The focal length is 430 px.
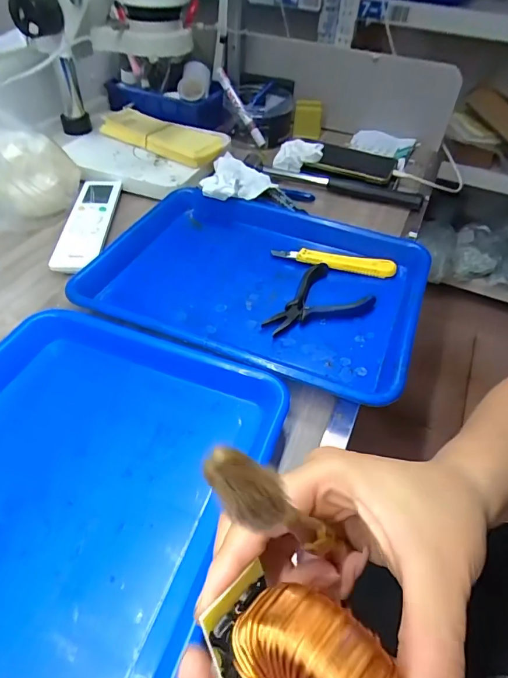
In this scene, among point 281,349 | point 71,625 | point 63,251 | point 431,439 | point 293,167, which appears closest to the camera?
point 71,625

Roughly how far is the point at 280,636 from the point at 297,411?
24.3 centimetres

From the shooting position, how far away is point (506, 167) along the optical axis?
1228 mm

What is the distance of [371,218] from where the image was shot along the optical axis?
24.23 inches

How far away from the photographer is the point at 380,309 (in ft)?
1.463

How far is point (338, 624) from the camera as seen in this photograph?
12.8cm

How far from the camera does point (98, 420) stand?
0.341 m

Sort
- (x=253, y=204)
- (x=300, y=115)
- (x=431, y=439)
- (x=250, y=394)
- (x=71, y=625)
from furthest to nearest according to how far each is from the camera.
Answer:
(x=431, y=439)
(x=300, y=115)
(x=253, y=204)
(x=250, y=394)
(x=71, y=625)

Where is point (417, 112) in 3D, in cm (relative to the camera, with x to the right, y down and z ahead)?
(33.1, -45.6, 86.4)

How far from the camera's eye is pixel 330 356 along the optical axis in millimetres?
406

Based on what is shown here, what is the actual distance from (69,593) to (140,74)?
764mm

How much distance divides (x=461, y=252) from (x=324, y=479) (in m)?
1.475

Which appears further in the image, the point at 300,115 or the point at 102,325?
the point at 300,115

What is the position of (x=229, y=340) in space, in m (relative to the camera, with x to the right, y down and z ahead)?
(-0.024, 0.001, 0.414)

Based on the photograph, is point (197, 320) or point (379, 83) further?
point (379, 83)

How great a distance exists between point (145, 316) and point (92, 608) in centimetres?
22.7

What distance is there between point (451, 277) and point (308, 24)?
3.105ft

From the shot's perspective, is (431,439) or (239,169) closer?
(239,169)

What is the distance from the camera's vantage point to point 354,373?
0.390 m

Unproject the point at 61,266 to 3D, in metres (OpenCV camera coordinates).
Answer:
(-0.207, -0.078, 0.460)

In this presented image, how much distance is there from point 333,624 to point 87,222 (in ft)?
1.622

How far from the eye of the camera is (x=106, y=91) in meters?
0.744

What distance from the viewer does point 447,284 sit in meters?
1.497
